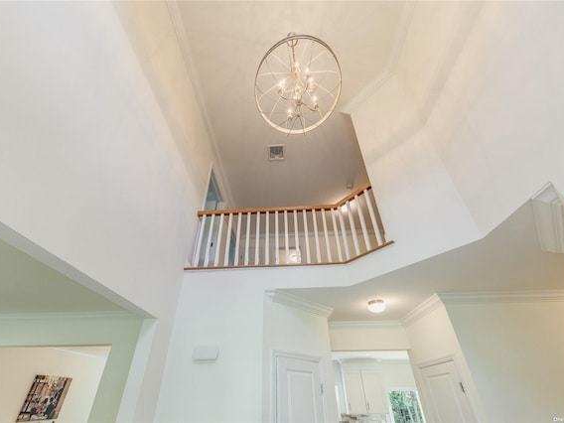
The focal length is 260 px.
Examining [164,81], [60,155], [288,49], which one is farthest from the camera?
[288,49]

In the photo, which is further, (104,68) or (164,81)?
(164,81)

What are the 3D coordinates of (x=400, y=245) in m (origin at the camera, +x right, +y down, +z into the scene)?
(1.17, 0.34, 2.61)

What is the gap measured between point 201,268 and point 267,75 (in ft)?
9.21

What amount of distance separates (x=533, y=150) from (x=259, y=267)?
253 centimetres

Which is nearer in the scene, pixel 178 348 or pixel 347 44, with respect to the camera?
pixel 178 348

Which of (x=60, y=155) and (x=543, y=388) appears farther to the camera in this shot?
(x=543, y=388)

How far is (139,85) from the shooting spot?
7.67ft

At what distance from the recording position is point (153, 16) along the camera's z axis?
2.63 meters

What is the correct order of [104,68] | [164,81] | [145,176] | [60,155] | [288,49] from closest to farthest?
[60,155] → [104,68] → [145,176] → [164,81] → [288,49]

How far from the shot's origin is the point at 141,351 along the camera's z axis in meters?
2.31

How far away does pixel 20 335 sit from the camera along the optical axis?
2941 millimetres

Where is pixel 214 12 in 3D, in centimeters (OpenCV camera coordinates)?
(-80, -235, 301)

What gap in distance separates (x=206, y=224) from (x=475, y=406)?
3789mm

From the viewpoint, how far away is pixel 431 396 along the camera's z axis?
3271 mm

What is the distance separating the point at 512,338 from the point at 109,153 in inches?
169

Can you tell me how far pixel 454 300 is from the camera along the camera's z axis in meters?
3.08

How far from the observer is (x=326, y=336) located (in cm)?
329

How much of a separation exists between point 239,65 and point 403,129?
2325mm

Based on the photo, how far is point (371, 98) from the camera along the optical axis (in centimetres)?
387

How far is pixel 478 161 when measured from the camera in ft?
7.08

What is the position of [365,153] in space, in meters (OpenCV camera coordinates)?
(1.13, -0.79, 3.57)

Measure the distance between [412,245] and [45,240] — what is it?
2766mm
